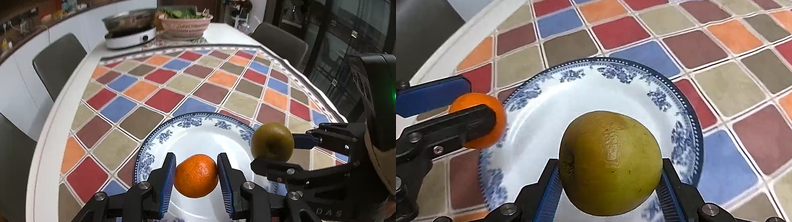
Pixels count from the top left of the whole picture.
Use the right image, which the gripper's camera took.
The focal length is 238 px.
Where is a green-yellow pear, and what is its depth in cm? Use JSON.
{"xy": [611, 163], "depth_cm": 9.0}
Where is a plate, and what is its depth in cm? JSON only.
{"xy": [605, 75], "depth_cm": 26.6}
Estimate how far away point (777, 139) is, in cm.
19.8
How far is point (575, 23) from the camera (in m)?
0.357
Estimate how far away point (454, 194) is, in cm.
20.2
